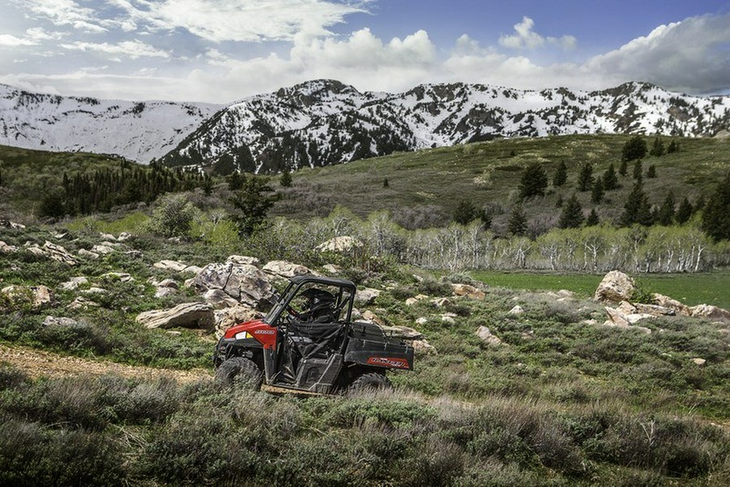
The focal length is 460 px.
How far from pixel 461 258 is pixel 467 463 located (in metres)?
67.5

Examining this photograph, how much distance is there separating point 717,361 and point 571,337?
467 cm

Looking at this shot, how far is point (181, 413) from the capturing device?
20.0 feet

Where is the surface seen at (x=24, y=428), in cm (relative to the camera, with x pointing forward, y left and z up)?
(443, 330, -180)

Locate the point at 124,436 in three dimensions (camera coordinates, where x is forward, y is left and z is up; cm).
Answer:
(530, 280, -224)

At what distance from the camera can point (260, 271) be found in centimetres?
2122

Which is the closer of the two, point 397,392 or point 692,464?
point 692,464

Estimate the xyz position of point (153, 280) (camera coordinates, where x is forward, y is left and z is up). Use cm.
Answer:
(1858, 861, -150)

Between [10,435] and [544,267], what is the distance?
73.7 metres

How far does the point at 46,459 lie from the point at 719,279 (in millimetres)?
63769

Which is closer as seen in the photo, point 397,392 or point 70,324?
point 397,392

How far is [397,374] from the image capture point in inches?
446

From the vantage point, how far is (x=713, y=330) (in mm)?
19031

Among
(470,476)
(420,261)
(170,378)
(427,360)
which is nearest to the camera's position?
(470,476)

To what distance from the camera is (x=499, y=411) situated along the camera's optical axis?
23.0 ft

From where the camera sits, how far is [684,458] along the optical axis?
21.8 feet

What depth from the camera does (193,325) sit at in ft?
46.7

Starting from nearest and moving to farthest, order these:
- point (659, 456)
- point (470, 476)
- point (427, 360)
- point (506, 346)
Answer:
1. point (470, 476)
2. point (659, 456)
3. point (427, 360)
4. point (506, 346)

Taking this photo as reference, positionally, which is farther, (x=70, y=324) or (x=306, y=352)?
(x=70, y=324)

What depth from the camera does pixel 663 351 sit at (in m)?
16.0

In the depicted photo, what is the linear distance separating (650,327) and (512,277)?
3084 centimetres

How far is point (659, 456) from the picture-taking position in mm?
6523

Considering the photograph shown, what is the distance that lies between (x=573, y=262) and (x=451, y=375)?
66259 mm
